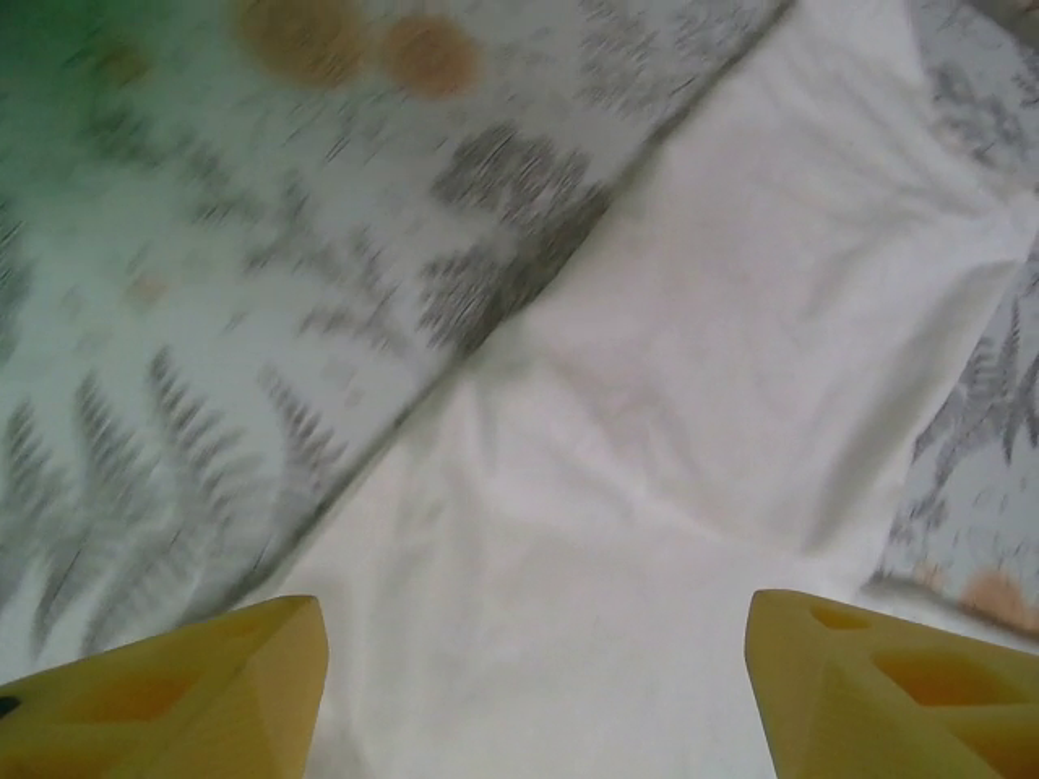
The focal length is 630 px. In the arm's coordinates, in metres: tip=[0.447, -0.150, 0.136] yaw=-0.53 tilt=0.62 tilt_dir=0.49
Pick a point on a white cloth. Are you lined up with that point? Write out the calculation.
White cloth: pixel (679, 438)
Going straight down, the gripper lands at: (409, 521)
Gap right in the picture ~ 0.099 m
Gap up in the picture ~ 0.025 m
Picture right, in the arm's axes = (cos(yaw), sin(yaw)) = (cos(-0.53), sin(-0.53)) = (0.863, -0.506)
Picture up, in the arm's axes = (-sin(yaw), cos(yaw)) = (0.506, 0.863)
Move = gap right * picture right + gap up * picture up = 0.099 * (0.863, -0.506) + 0.025 * (0.506, 0.863) = (0.098, -0.029) m
New position = tip + move = (0.447, -0.150) + (0.098, -0.029) = (0.545, -0.179) m
Length of the move = sqrt(0.098**2 + (-0.029)**2) = 0.102 m
Lined up (within 0.02 m)? 0.102 >= 0.02, so no
